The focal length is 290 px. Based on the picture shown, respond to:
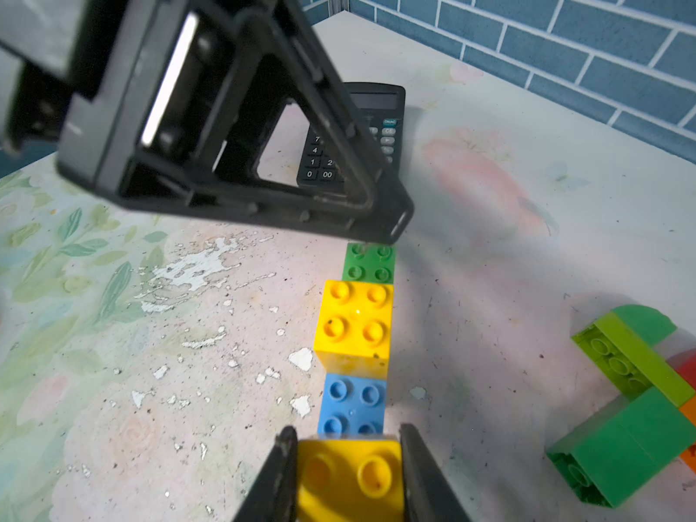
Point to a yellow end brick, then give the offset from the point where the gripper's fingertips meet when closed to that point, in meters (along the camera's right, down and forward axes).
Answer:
[349, 485], offset (0.002, 0.003, -0.016)

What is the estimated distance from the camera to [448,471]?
209mm

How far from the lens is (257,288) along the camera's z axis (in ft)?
0.969

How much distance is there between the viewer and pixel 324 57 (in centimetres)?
7.7

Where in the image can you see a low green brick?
(368, 262)

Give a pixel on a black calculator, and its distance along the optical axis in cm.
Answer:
[376, 101], 38.9 cm

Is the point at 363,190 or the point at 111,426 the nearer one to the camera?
the point at 363,190

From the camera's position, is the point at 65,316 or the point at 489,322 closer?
the point at 489,322

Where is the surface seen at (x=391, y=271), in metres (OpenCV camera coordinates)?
(0.021, 0.005, 0.144)

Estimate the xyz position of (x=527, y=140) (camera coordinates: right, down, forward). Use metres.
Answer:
(0.231, -0.145, 0.389)

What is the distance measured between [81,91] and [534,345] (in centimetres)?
30.6

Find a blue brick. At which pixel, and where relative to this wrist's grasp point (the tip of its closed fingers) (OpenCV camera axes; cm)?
(352, 403), offset (0.3, 0.3, 3.1)

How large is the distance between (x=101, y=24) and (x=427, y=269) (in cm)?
27.6

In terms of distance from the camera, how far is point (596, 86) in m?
0.406

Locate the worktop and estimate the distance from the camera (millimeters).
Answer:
(101, 384), 253 millimeters

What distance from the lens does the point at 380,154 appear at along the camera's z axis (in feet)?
0.300

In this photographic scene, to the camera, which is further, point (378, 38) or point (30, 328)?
point (378, 38)

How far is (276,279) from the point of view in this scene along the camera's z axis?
0.300m

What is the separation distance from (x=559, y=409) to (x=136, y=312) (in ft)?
1.261

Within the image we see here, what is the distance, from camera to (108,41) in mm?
62

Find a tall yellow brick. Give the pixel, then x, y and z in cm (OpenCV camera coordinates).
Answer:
(354,325), at (0.3, 2.5, 12.2)

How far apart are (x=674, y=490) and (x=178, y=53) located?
1.132 ft

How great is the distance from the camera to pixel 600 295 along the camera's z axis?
0.274 meters
